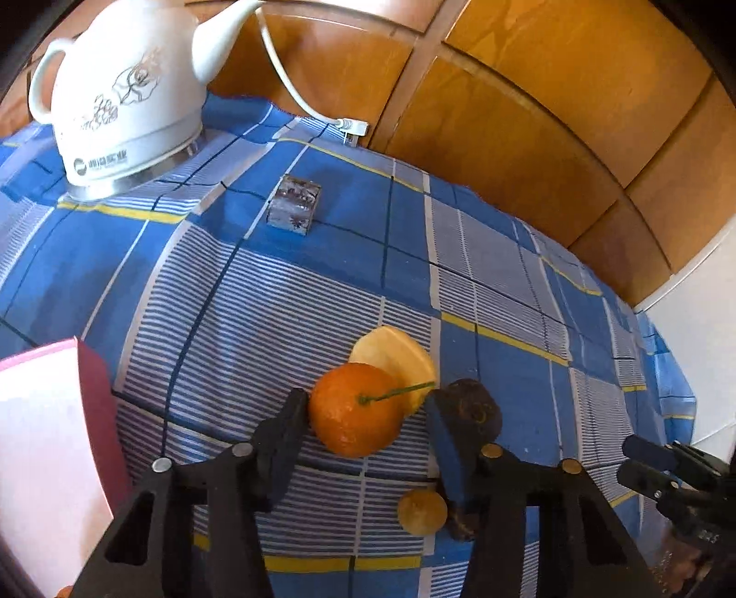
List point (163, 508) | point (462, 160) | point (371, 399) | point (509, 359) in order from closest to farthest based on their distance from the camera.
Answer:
1. point (163, 508)
2. point (371, 399)
3. point (509, 359)
4. point (462, 160)

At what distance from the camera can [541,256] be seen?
31.7 cm

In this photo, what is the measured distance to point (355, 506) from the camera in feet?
0.363

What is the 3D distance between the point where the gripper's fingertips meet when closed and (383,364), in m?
0.017

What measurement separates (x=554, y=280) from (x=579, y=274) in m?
0.115

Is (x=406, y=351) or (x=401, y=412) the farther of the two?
(x=406, y=351)

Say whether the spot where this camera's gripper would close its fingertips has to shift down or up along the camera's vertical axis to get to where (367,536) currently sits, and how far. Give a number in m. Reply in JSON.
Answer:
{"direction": "down", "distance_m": 0.066}

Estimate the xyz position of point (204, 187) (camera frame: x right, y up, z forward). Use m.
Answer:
(-0.118, 0.098, 0.166)

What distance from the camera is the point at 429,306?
19.2 cm

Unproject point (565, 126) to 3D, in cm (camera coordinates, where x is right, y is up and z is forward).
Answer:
(26.3, 25.5, 23.4)

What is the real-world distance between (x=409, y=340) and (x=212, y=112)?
34.1cm

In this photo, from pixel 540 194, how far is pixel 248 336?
42.4cm

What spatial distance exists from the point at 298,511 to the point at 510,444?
142 mm

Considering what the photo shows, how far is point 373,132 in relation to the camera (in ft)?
0.970

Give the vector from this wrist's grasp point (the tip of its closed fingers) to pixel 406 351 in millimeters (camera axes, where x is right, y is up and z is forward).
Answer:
(20, 20, 4)

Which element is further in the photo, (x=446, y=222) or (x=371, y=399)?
(x=446, y=222)

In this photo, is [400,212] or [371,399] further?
[400,212]

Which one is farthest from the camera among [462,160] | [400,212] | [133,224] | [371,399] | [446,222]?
[462,160]

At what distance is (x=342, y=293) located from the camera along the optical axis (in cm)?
16.7

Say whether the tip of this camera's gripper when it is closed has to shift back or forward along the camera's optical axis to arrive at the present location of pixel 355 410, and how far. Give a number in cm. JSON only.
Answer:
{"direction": "back", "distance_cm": 2.9}

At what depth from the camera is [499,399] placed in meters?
0.176

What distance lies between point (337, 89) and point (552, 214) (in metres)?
0.360

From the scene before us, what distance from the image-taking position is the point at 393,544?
10.5 centimetres

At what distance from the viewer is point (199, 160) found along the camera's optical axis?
18.5 cm

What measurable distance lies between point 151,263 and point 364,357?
130 millimetres

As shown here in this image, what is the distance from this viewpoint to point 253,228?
0.535ft

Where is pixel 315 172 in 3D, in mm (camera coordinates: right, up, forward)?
(-44, 129, 220)
